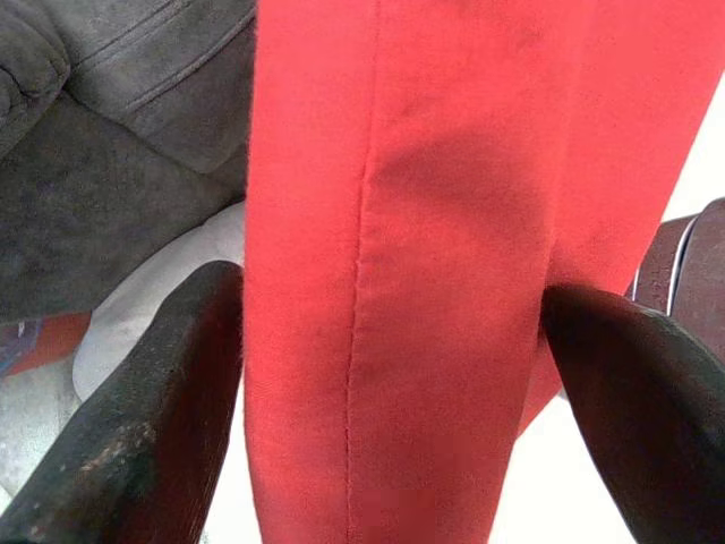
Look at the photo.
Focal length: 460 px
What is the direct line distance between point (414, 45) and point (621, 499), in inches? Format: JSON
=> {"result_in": 3}
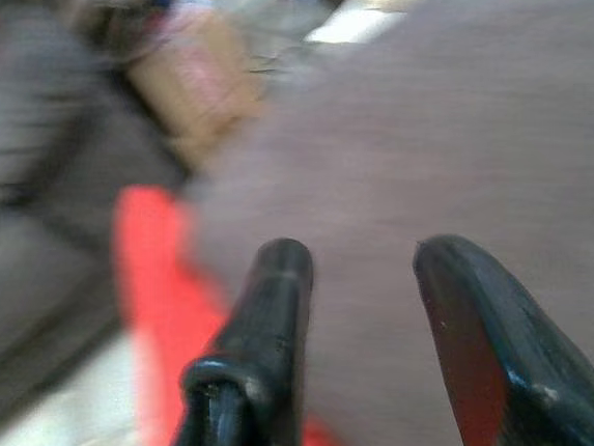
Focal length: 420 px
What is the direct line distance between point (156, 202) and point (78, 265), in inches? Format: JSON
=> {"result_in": 19}
